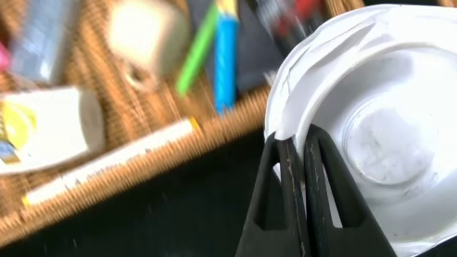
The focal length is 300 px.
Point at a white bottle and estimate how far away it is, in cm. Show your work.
Pixel: (41, 124)
Opposite edges: (35, 91), (44, 167)
Apparent span = sqrt((44 - 35)^2 + (167 - 91)^2) = 77 px
Real span ≈ 5.8 cm
Depth = focal length * real span / apparent span = 300 * 5.8 / 77 = 22.6 cm
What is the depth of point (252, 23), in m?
0.242
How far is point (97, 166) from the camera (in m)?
0.237
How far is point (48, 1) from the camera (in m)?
0.249
